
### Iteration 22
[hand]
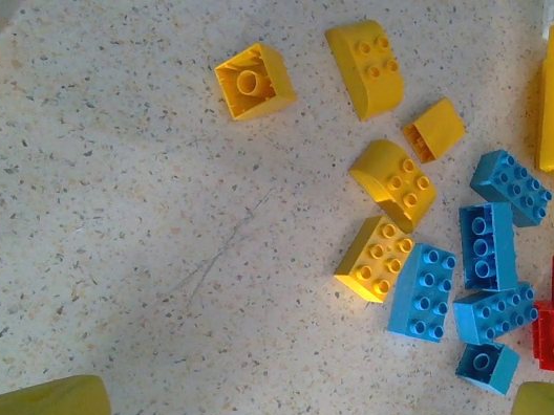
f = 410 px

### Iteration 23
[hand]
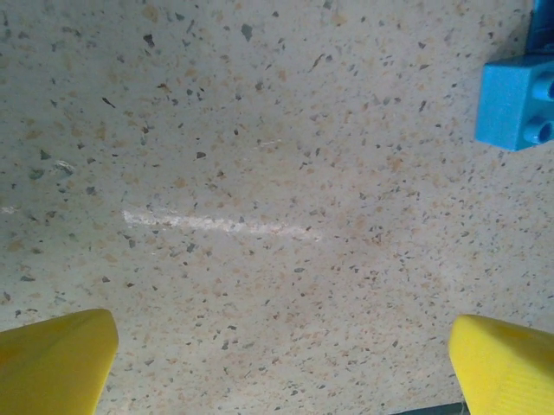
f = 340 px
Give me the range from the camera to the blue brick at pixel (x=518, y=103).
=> around 124 mm

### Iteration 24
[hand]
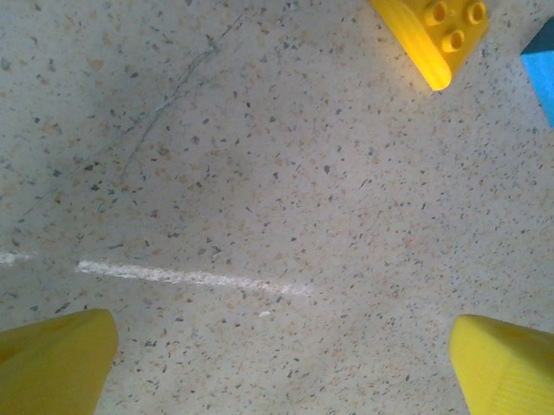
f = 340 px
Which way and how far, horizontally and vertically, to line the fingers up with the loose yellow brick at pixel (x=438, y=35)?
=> right 70 mm, up 74 mm
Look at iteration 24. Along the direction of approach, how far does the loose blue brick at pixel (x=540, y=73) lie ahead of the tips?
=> around 148 mm
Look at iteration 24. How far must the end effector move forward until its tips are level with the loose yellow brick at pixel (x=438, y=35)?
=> around 104 mm
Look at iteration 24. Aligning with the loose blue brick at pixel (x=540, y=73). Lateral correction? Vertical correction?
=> right 153 mm, up 54 mm
